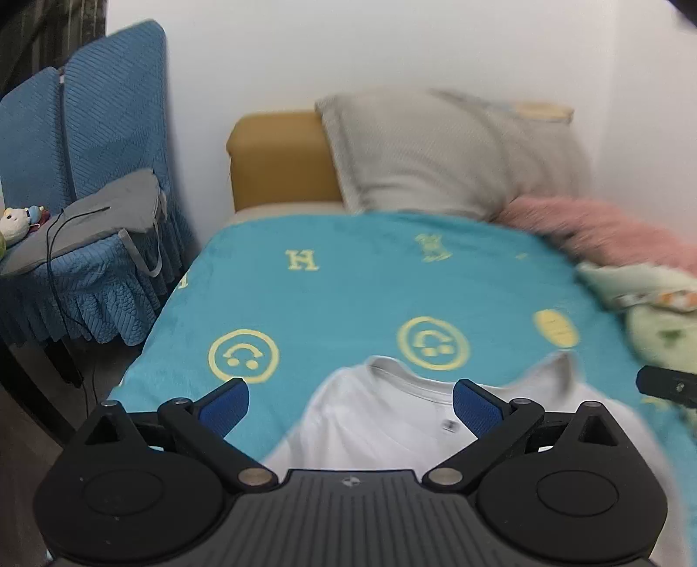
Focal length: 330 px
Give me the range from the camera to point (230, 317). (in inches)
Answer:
14.0
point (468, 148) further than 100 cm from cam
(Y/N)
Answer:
N
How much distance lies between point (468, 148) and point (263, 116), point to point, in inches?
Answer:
18.6
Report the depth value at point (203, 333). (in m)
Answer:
0.332
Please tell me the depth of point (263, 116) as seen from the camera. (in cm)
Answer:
66.4
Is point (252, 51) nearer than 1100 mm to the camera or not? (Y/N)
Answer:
Y
